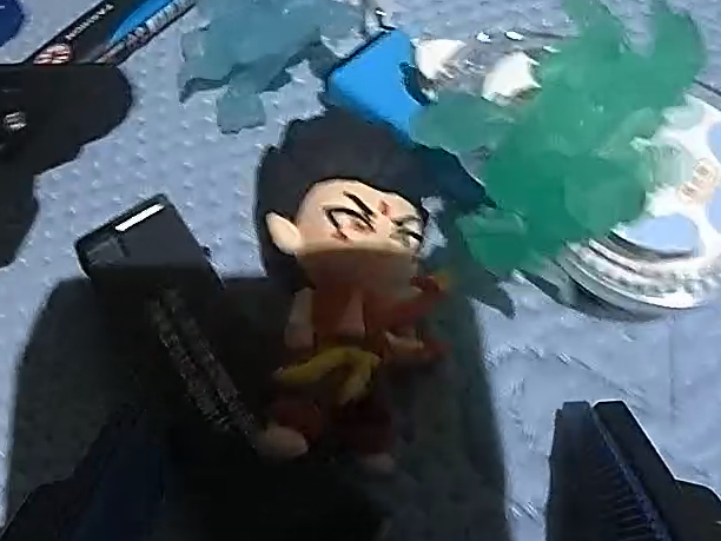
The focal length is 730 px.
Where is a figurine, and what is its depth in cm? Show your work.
Location: (337, 195)
Edge pixels: (293, 292), (443, 290)
Span in pixels = √((443 - 293)² + (292 - 290)²) = 150 px
True span ≈ 2.6 cm
Depth = focal length · true span / span in pixels = 730 · 2.6 / 150 = 12.7 cm
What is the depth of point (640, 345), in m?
0.129
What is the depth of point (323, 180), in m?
0.128
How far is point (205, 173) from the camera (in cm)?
16.5
